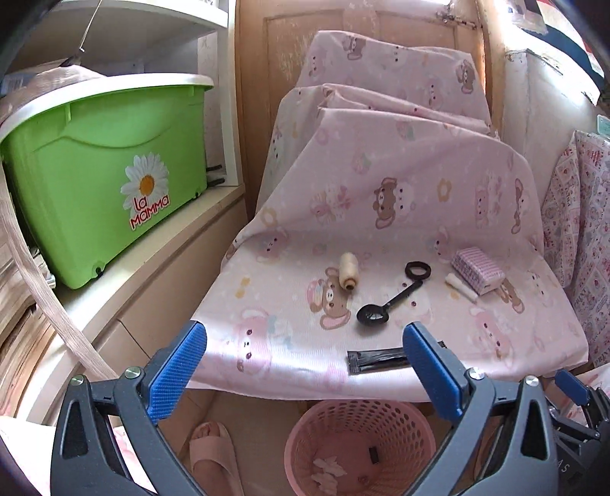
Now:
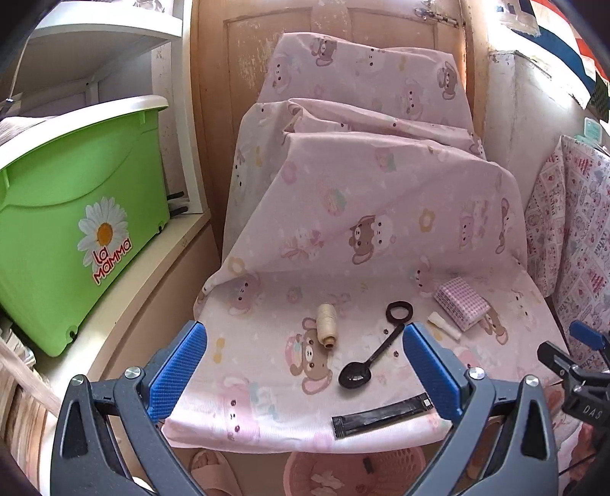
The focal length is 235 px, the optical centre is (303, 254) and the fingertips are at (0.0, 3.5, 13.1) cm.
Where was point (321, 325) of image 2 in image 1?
[343, 268]
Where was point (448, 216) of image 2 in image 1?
[464, 188]
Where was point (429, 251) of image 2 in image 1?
[447, 221]
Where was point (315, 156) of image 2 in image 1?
[345, 124]
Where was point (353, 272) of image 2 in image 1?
[375, 235]
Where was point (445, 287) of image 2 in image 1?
[461, 252]
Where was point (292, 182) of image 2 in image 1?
[324, 144]
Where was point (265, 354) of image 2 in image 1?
[288, 292]
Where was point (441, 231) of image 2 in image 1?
[457, 202]
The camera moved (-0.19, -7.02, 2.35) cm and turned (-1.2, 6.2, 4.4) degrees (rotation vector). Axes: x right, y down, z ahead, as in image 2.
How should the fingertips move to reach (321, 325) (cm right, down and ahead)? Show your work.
In image 1: (343, 268)
Lens distortion: small
With the camera's turn undone = (343, 268) rotated by (1.2, -6.2, -4.4) degrees = (318, 261)
Disparity in y = 261 - 325 = -64 px
Pixels from centre = 261 - 254 = 7 px
Depth = (focal length * move down - pixels from centre * move ahead) / disparity = (235 * (-7.02) - 7 * 2.35) / (-64) = (-1649.7 - 16.45) / (-64) = -1666.15 / (-64) = 26.0 cm
Right of the camera: about 2.1 cm
Down from the camera: about 8.1 cm
From the fingertips = (right, down, depth) - fingertips = (2.1, 8.1, 26.0) - (0.0, 3.5, 13.1) = (2.1, 4.6, 12.9) cm
Between the fingers? no
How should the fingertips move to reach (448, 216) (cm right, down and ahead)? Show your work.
In image 1: (464, 188)
Lens distortion: too large to triangulate
Depth: about 28.2 cm
Right of the camera: about 20.4 cm
Down from the camera: about -5.4 cm
From the fingertips = (right, down, depth) - fingertips = (20.4, -5.4, 28.2) - (0.0, 3.5, 13.1) = (20.4, -8.9, 15.1) cm
Between the fingers? no
